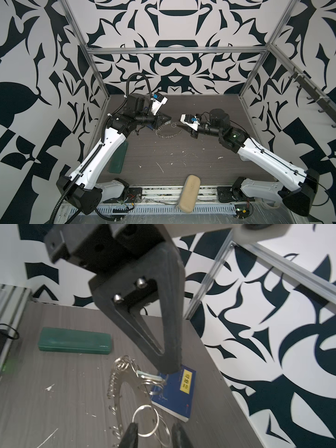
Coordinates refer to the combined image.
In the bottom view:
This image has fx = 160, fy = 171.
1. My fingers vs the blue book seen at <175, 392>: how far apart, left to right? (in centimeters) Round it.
6 centimeters to the right.
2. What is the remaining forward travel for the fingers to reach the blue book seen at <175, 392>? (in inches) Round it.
12 inches.
